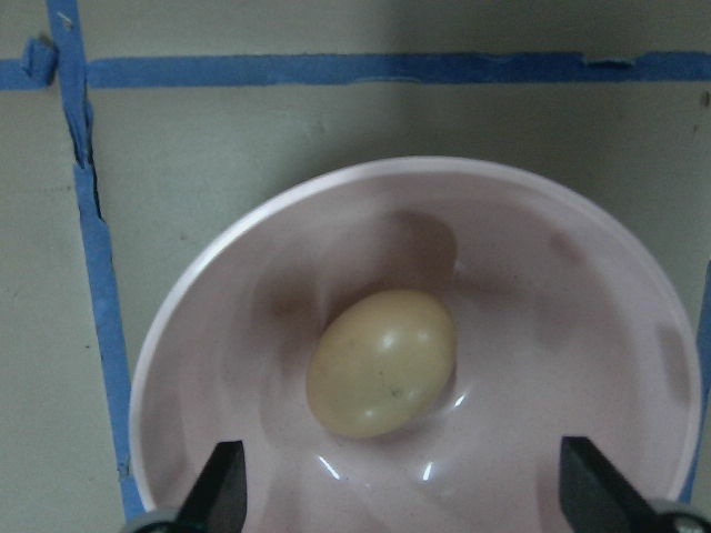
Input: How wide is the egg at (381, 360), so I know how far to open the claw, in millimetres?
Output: 56 mm.
